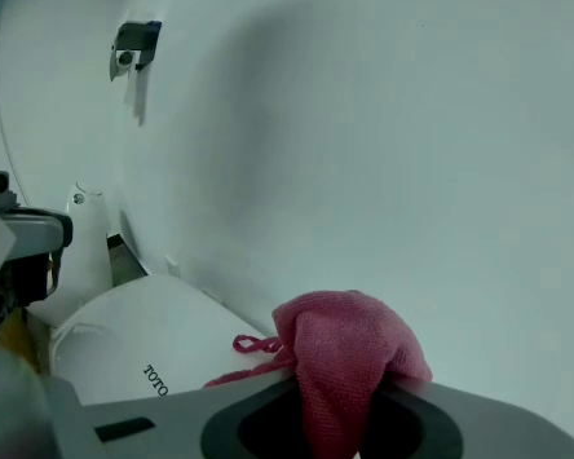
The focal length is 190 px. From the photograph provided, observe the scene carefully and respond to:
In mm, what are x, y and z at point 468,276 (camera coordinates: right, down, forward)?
(175, 39, 134)

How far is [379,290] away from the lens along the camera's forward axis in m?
0.205

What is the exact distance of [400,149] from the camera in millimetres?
159

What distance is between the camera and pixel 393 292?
193mm

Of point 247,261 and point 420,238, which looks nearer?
point 420,238

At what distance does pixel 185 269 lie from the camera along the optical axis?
0.587 meters

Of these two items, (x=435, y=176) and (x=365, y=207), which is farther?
(x=365, y=207)

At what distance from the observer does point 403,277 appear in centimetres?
18.1

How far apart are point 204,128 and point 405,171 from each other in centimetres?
33.8

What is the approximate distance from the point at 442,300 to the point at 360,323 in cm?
15.7

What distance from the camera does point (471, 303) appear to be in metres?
0.134

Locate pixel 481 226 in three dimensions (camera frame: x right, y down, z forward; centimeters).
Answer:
(16.9, -1.1, 12.1)

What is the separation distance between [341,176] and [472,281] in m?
0.176

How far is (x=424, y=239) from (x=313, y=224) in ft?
0.432

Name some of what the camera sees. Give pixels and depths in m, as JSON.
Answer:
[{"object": "pink cloth", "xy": [341, 352], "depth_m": 0.070}]

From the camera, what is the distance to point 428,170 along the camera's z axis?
0.478 ft

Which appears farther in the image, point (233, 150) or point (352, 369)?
point (233, 150)

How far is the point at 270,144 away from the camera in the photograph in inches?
10.11
